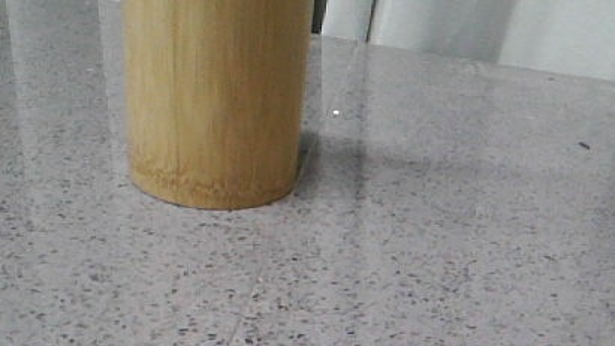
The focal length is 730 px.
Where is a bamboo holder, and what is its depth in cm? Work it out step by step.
Pixel: (217, 63)
Endpoints: (124, 68), (307, 68)
Apparent size = 307 − 124 = 183 px
Actual size ≈ 7.7 cm
Depth = focal length × actual size / apparent size = 730 × 7.7 / 183 = 30.7 cm
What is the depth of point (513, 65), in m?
0.684
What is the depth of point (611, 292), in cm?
31.2
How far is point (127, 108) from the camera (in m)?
0.325
